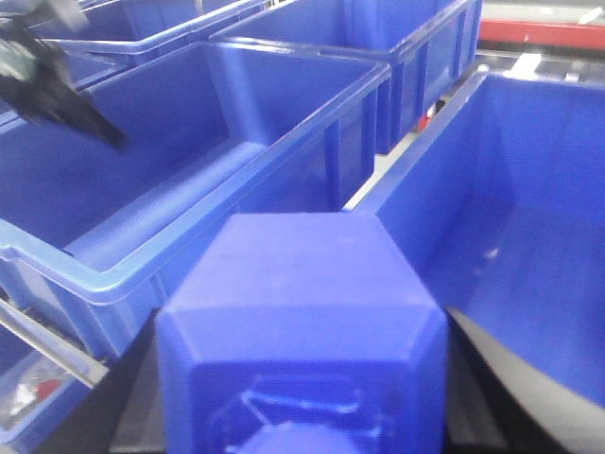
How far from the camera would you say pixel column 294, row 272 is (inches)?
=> Estimated at 3.4 inches.
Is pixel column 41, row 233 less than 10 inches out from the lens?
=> no
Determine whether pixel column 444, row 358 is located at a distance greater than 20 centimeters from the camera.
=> no
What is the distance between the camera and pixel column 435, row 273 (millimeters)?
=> Approximately 533 millimeters.
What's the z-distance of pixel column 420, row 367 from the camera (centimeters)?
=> I'd say 6.8 centimeters.
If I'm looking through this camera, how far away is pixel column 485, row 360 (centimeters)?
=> 8.4 centimeters from the camera.
